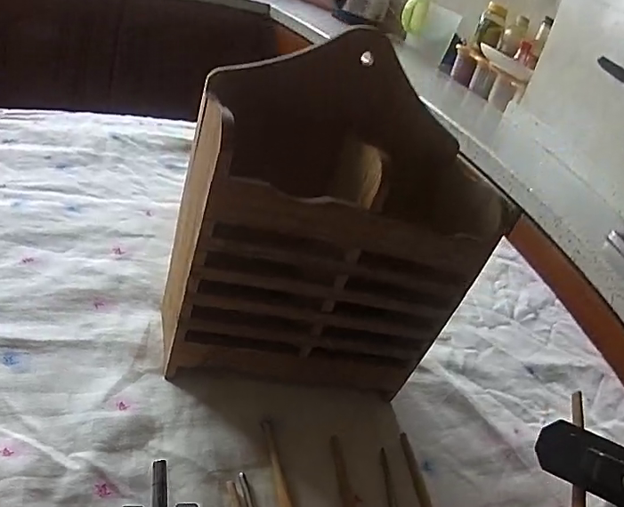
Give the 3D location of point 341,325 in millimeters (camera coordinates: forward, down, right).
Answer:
(277, 36, 15)

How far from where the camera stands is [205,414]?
0.26m

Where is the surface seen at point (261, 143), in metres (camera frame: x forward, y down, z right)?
(0.269, -0.054, -0.023)

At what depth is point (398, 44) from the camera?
142.4 centimetres

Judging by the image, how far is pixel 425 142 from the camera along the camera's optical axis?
0.972 ft

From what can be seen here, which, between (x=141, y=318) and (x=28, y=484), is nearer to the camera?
(x=28, y=484)

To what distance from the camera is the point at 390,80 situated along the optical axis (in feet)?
0.91

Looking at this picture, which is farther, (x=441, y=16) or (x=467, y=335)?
(x=441, y=16)

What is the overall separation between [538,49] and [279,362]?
4.047 ft

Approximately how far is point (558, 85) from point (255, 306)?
97.3 centimetres

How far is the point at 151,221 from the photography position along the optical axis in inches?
14.90

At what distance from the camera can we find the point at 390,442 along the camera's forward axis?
29.4 centimetres

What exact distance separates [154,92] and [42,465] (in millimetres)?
1274

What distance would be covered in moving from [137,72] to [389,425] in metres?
1.22

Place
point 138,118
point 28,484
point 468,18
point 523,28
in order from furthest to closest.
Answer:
point 468,18, point 523,28, point 138,118, point 28,484

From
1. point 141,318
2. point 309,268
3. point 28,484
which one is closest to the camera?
point 28,484

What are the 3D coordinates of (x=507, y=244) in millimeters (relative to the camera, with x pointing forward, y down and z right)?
(619, -21, 231)

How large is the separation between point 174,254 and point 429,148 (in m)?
0.15

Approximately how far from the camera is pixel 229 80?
25.2 cm

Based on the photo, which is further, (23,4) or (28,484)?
(23,4)

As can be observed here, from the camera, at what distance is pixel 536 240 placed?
0.68m

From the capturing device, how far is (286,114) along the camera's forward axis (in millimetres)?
267

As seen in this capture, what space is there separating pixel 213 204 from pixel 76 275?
0.435 ft
